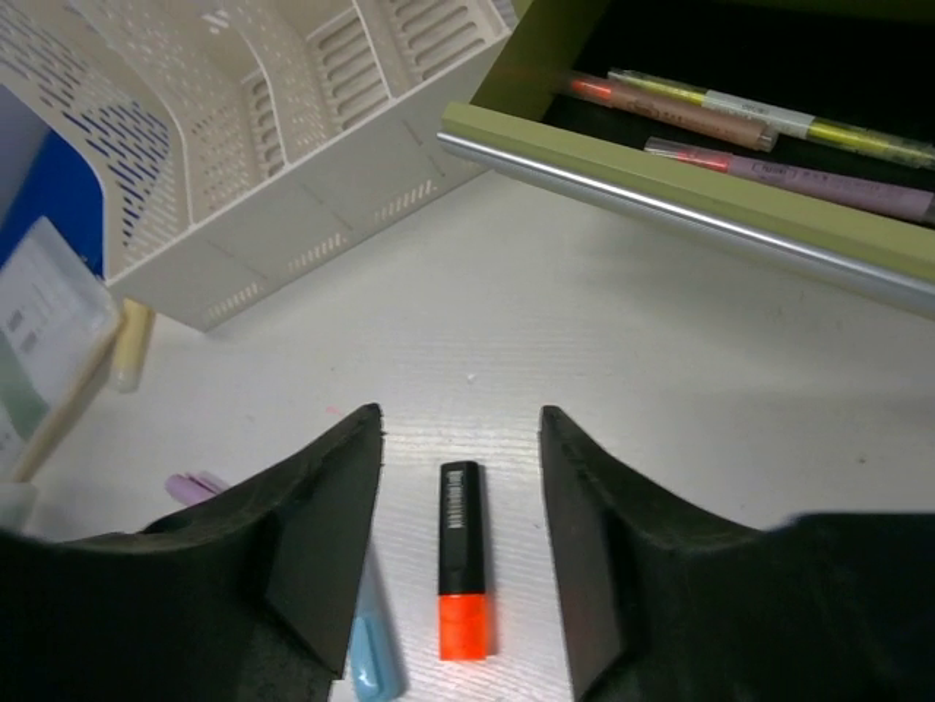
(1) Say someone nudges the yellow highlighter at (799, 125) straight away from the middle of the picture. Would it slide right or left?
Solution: right
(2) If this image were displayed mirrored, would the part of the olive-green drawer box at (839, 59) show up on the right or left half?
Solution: left
